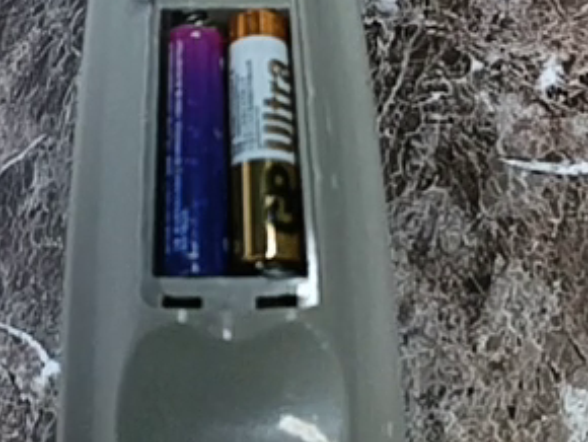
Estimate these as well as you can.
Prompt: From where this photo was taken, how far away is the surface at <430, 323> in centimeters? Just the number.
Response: 26.0

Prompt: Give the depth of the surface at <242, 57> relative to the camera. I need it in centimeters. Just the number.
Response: 10.8

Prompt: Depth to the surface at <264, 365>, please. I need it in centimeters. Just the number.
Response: 8.9

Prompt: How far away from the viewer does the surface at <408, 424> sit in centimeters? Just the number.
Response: 25.4

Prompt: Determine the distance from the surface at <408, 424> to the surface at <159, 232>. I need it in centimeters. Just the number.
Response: 18.6

